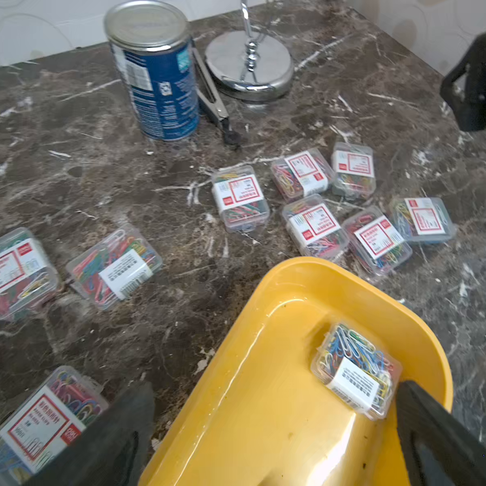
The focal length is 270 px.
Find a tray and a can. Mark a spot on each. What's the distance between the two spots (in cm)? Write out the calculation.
Tray: pixel (261, 427), depth ≈ 23.1 cm
Can: pixel (145, 26), depth ≈ 28.1 cm
Gap in the image plane ≈ 37.8 cm
Depth gap = 28.1 - 23.1 = 5.0 cm
Total distance = √(gap in the image plane² + depth gap²) = √(37.8² + 5.0²) = 38.1 cm
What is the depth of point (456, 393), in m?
0.265
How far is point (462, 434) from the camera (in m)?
0.069
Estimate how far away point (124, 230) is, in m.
0.274
